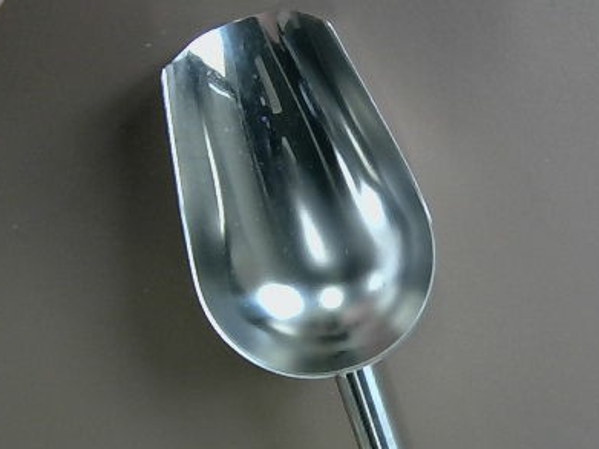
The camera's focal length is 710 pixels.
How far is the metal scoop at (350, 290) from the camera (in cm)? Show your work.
Real span ≈ 9.1 cm
Endpoints: (207, 314), (432, 277)
Span in pixels = √((432 - 207)² + (314 - 277)²) = 228 px
Depth = focal length · real span / span in pixels = 710 · 9.1 / 228 = 28.3 cm
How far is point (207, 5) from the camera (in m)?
0.289
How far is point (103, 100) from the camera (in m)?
0.297
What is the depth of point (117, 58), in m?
0.293
